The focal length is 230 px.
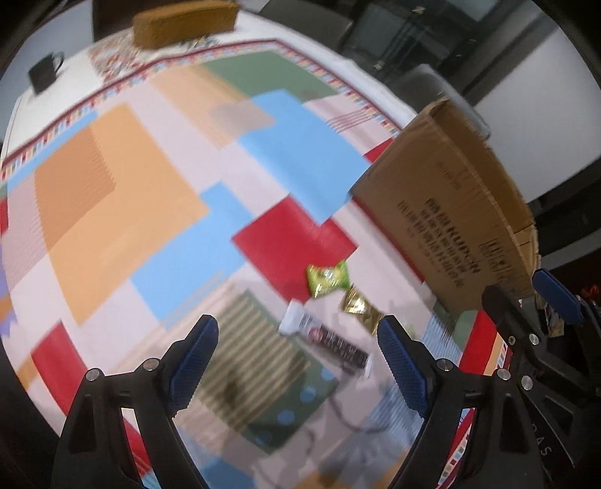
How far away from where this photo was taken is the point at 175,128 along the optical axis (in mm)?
238

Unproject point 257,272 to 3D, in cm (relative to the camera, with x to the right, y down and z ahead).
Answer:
(-3.9, 1.6, 21.9)

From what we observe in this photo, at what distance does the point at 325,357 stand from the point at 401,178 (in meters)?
0.198

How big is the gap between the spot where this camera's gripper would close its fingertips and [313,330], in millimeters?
78

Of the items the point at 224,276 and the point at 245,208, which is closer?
the point at 224,276

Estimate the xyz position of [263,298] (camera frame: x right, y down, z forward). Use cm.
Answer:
(-3.2, 4.0, 21.3)

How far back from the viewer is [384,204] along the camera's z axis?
256 millimetres

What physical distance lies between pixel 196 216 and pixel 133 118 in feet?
0.671

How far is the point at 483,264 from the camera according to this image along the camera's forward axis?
0.191 m

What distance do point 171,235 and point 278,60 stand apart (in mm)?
444

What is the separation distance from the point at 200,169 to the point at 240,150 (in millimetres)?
56

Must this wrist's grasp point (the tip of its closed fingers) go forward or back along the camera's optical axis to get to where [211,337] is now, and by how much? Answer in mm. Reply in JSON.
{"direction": "back", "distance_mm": 30}

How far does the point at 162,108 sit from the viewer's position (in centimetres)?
24.2

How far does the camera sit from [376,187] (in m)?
0.246

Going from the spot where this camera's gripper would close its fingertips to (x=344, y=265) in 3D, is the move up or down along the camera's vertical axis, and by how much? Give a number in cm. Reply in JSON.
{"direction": "up", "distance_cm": 2.5}

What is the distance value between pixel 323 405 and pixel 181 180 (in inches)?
10.99

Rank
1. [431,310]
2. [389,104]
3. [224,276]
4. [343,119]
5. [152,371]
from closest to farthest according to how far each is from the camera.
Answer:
[152,371], [224,276], [431,310], [343,119], [389,104]

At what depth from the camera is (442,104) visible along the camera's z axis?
0.214 m

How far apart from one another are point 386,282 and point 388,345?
178 millimetres

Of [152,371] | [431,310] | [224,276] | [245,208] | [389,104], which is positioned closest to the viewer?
[152,371]

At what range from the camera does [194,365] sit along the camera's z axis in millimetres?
79

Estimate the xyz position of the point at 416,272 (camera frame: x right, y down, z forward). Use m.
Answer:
(0.160, 0.023, 0.284)

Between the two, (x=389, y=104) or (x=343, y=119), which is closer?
(x=343, y=119)

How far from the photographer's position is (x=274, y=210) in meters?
0.244

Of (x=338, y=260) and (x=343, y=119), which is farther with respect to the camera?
(x=343, y=119)

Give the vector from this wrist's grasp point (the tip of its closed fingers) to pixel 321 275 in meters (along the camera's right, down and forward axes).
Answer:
(0.024, -0.015, 0.096)

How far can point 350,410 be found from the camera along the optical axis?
0.201 m
